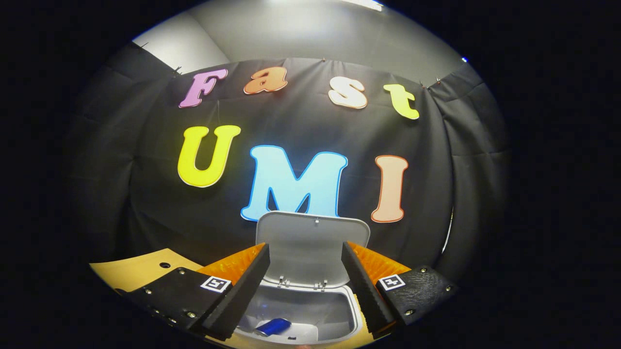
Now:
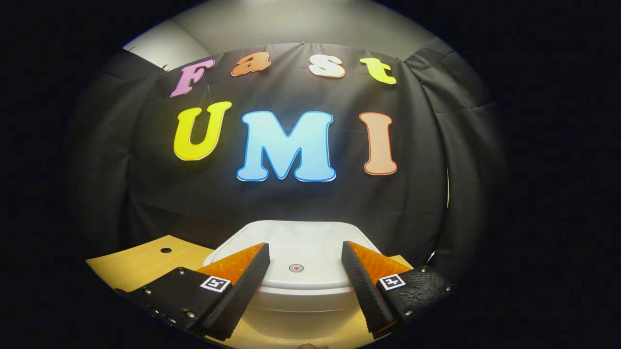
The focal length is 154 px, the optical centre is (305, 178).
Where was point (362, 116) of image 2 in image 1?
[378, 160]
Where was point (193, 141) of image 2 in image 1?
[198, 166]
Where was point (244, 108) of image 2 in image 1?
[254, 138]
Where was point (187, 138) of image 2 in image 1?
[191, 160]
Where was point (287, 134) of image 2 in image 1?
[297, 176]
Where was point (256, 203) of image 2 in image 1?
hidden
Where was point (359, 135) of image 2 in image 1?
[372, 181]
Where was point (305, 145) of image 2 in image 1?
[315, 190]
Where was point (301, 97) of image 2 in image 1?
[316, 130]
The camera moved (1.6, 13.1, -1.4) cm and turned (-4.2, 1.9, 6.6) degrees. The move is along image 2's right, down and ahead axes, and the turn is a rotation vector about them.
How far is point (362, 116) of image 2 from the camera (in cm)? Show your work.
Same point in image 1: (378, 160)
Lens distortion: too large to triangulate
Estimated depth ≈ 54.5 cm
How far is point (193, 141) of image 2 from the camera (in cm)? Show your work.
Same point in image 1: (198, 166)
Lens distortion: too large to triangulate
Estimated depth ≈ 49.3 cm
